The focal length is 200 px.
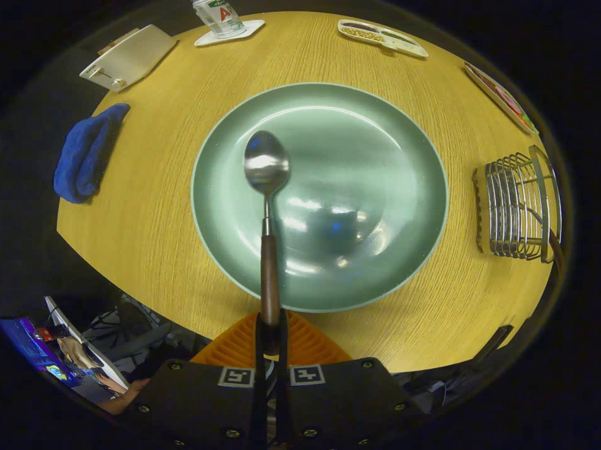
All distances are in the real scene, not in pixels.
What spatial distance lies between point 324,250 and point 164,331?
1.305 metres

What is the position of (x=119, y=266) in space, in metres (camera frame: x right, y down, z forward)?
(-0.251, 0.066, 0.199)

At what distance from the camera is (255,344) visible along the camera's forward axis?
0.089m

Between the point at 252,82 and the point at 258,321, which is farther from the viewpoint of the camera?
the point at 252,82

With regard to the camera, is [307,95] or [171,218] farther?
[171,218]

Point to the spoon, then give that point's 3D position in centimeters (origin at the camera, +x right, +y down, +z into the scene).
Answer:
(267, 206), at (-2.6, -1.7, 16.0)

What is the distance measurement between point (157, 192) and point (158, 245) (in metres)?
0.073

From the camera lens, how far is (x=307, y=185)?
0.562 ft

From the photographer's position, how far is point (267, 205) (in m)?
0.160

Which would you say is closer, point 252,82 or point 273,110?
point 273,110

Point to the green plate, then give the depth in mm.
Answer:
[387,250], 158 mm

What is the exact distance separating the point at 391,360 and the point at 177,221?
29.6cm

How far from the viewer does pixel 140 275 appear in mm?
194

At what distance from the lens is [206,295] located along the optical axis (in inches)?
7.22

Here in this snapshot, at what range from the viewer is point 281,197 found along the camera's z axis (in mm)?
173

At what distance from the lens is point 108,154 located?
203mm

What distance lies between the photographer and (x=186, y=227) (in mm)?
189

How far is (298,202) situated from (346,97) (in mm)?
124

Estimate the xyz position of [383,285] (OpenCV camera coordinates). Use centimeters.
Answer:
(6.7, 5.3, 14.6)
